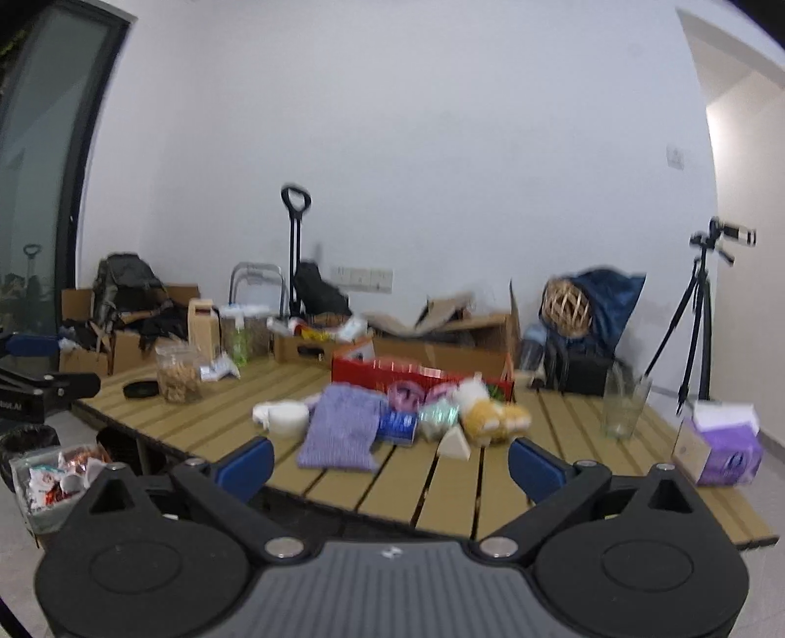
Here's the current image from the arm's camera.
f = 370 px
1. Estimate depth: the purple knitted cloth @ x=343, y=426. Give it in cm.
43.7
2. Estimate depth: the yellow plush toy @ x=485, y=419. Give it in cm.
47.6
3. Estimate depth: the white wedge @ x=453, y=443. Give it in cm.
45.9
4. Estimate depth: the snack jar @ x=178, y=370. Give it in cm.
53.4
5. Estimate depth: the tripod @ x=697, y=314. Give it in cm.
87.2
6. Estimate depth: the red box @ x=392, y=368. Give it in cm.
61.4
